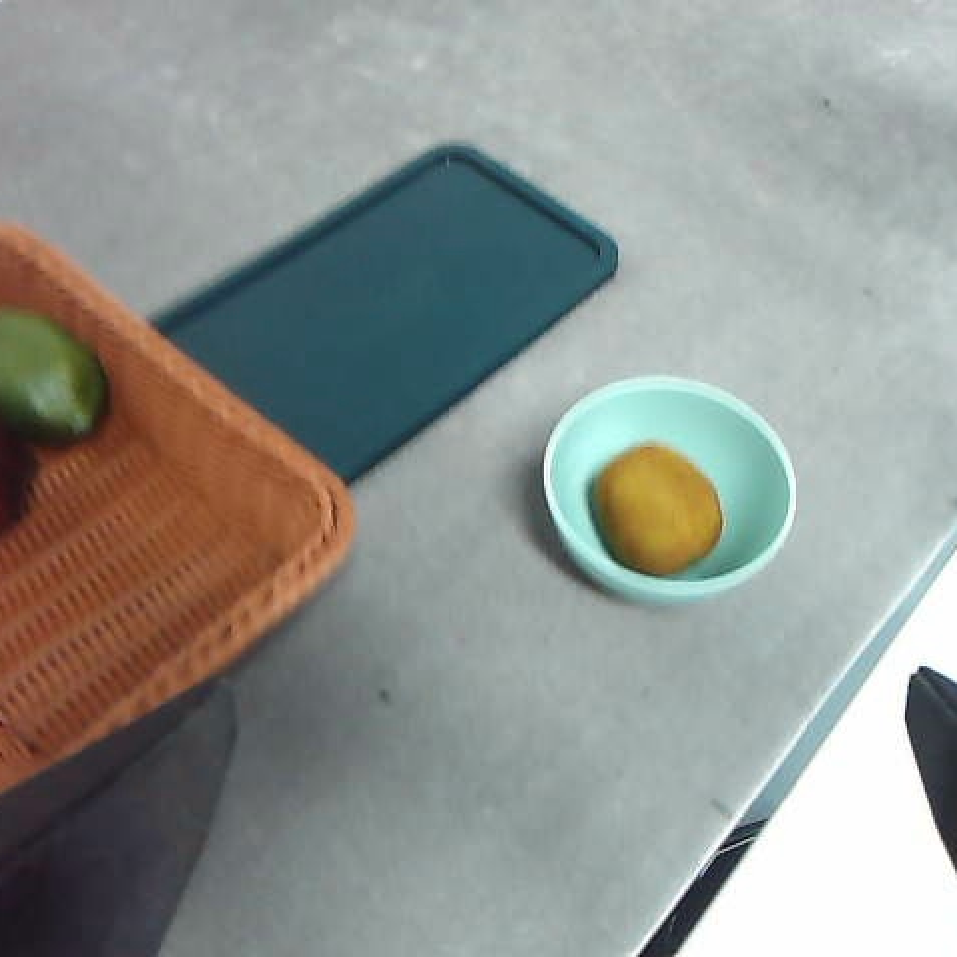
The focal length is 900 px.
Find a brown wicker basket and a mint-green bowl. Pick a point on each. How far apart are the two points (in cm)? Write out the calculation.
Brown wicker basket: pixel (176, 529), depth ~ 44.6 cm
Mint-green bowl: pixel (690, 417), depth ~ 47.3 cm
Offset across the image ~ 26.2 cm
Depth offset = 47.3 - 44.6 = 2.7 cm
Total distance = sqrt(offset across the image**2 + depth offset**2) = sqrt(26.2**2 + 2.7**2) = 26.3 cm
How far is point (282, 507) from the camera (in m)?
0.420
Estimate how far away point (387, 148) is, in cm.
63.0
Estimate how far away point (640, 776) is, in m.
0.406
